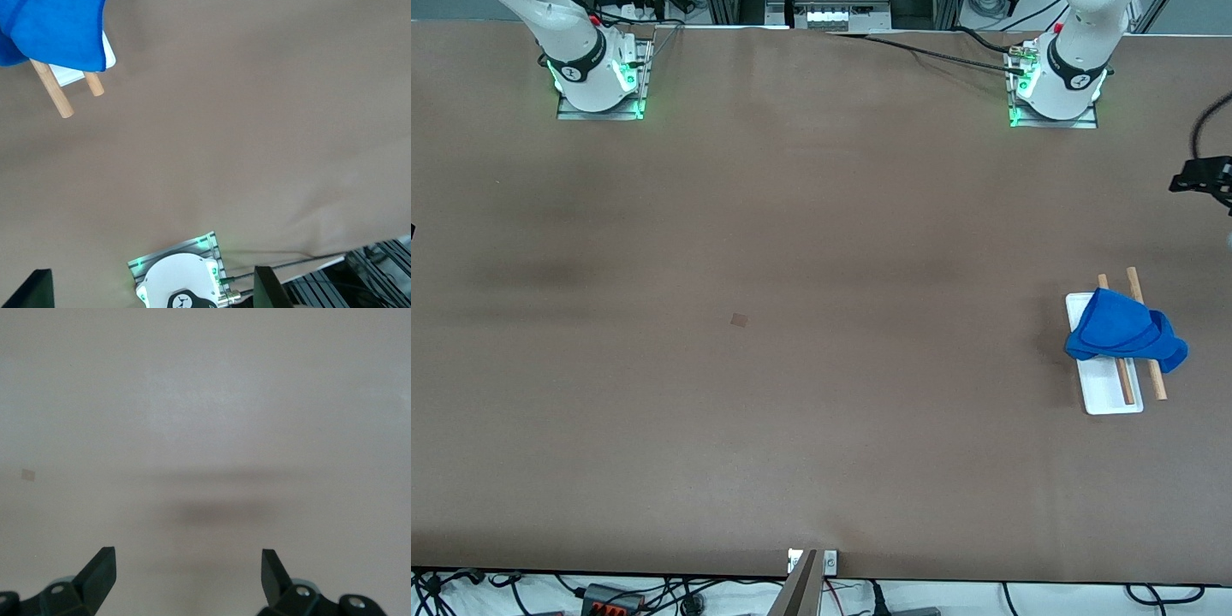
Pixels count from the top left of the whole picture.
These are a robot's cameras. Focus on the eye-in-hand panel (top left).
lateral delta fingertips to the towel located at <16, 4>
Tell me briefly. Around 5.4 inches left.
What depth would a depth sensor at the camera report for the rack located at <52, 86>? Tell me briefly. 14.8 inches from the camera.
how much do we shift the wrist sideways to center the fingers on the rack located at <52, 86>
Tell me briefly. About 5.1 inches left, I think.
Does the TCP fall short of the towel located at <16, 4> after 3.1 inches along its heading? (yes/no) Yes.
